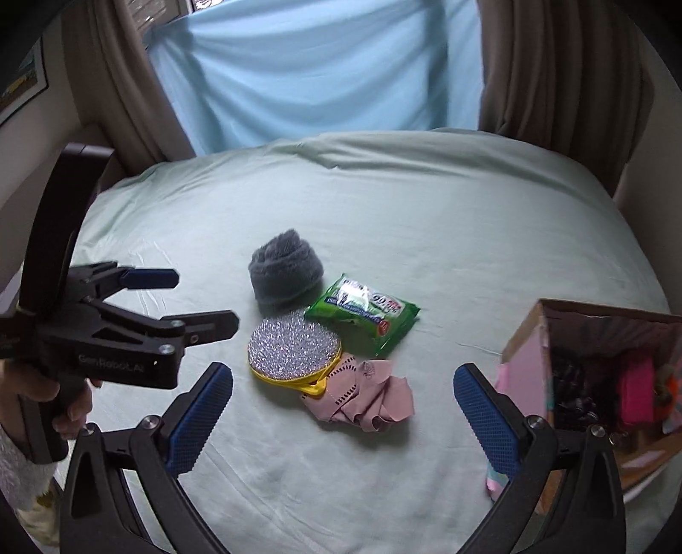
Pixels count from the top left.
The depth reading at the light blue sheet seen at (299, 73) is 65.1 centimetres.
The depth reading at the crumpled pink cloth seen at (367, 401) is 21.3 centimetres.
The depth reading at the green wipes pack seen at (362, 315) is 25.5 centimetres.
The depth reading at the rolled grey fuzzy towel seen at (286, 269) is 28.5 centimetres.
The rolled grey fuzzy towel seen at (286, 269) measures 8.4 centimetres across.
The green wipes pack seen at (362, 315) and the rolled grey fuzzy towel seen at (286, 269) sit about 10.0 centimetres from each other.
